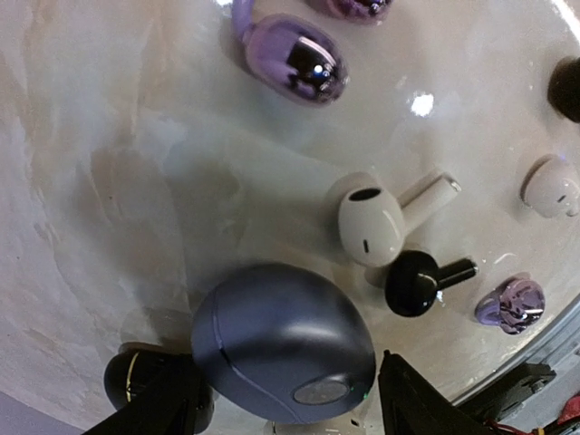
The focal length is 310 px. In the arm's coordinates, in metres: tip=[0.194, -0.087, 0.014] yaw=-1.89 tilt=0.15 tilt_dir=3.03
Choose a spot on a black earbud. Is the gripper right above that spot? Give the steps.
Black earbud: at (415, 278)
Going straight down, the gripper lands at: (288, 373)
Error right in the image ≈ 0.034 m
Error up in the image ≈ 0.038 m
Image right, in the arm's axes = (cos(yaw), sin(yaw)) = (cos(-1.89), sin(-1.89)) = (-0.314, -0.949)
Image up, in the arm's axes = (-sin(yaw), cos(yaw)) = (0.949, -0.314)
Move = error right × image right + error up × image up = 0.034 × (-0.314, -0.949) + 0.038 × (0.949, -0.314) = (0.025, -0.044) m
Goal = tip + move = (0.194, -0.087) + (0.025, -0.044) = (0.219, -0.131) m
Distance to move = √(0.025² + (-0.044)²) = 0.051 m
Lined up (within 0.02 m)? 0.051 ≥ 0.02, so no
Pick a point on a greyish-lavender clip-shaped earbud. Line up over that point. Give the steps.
Greyish-lavender clip-shaped earbud: at (291, 54)
Going straight down, the gripper lands at: (288, 373)
Error right in the image ≈ 0.000 m
Error up in the image ≈ 0.092 m
Image right, in the arm's axes = (cos(yaw), sin(yaw)) = (cos(-1.89), sin(-1.89)) = (-0.314, -0.949)
Image up, in the arm's axes = (-sin(yaw), cos(yaw)) = (0.949, -0.314)
Move = error right × image right + error up × image up = 0.000 × (-0.314, -0.949) + 0.092 × (0.949, -0.314) = (0.087, -0.029) m
Goal = tip + move = (0.194, -0.087) + (0.087, -0.029) = (0.281, -0.116) m
Distance to move = √(0.087² + (-0.029)²) = 0.092 m
Already lined up (within 0.02 m)? 0.092 ≥ 0.02, so no
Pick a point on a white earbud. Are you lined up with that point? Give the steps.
White earbud: at (550, 190)
Going straight down, the gripper lands at: (288, 373)
Error right in the image ≈ 0.072 m
Error up in the image ≈ 0.065 m
Image right, in the arm's axes = (cos(yaw), sin(yaw)) = (cos(-1.89), sin(-1.89)) = (-0.314, -0.949)
Image up, in the arm's axes = (-sin(yaw), cos(yaw)) = (0.949, -0.314)
Move = error right × image right + error up × image up = 0.072 × (-0.314, -0.949) + 0.065 × (0.949, -0.314) = (0.039, -0.089) m
Goal = tip + move = (0.194, -0.087) + (0.039, -0.089) = (0.233, -0.176) m
Distance to move = √(0.039² + (-0.089)²) = 0.097 m
Lined up (within 0.02 m)? 0.097 ≥ 0.02, so no
